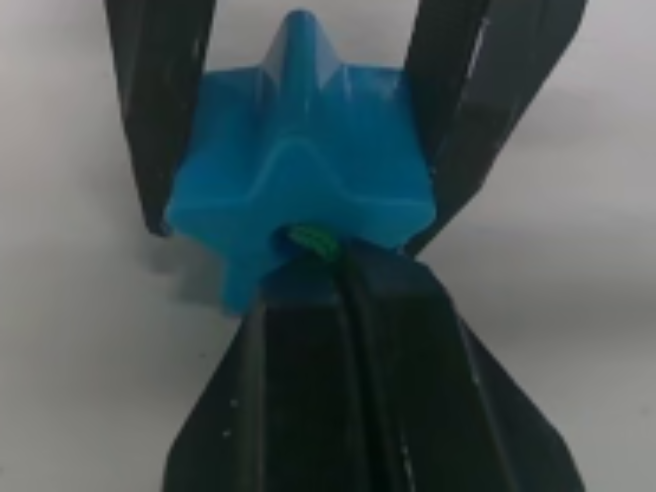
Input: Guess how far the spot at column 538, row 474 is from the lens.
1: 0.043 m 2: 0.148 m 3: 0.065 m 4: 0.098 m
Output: 3
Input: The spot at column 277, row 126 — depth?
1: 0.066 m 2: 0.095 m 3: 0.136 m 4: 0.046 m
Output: 2
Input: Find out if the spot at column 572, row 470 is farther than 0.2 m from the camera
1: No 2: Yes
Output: 1
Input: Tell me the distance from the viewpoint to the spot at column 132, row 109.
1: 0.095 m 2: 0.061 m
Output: 1
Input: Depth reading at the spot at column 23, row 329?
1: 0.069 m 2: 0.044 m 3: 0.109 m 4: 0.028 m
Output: 3
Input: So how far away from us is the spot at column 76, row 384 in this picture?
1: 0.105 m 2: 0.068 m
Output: 1
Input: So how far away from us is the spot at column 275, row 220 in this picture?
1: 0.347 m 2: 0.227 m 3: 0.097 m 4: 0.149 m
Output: 3
